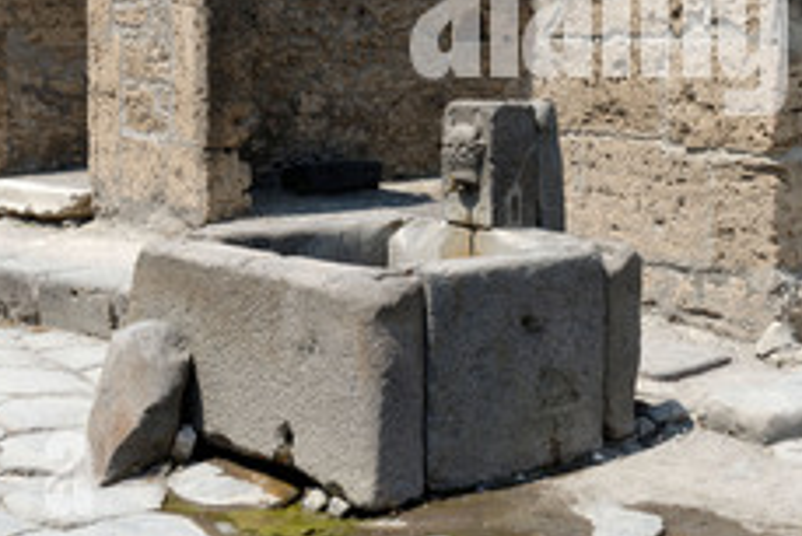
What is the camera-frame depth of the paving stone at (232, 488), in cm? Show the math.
Edges: (166, 486), (295, 487)
Real span parallel to the image plane ≈ 36.5 cm
Span in the image = sqrt((295 - 166)^2 + (487 - 486)^2) = 129 px
Focal length ≈ 1380 px
Depth = focal length * real span / span in the image = 1380 * 36.5 / 129 = 390.5 cm
